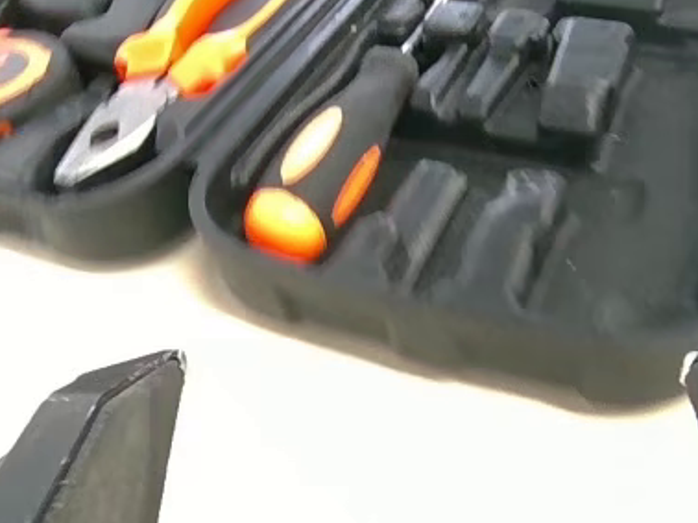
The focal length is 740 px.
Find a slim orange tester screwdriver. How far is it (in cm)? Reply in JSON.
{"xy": [314, 185], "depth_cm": 19.1}
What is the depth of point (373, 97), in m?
0.210
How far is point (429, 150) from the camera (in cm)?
22.3
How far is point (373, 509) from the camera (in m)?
0.159
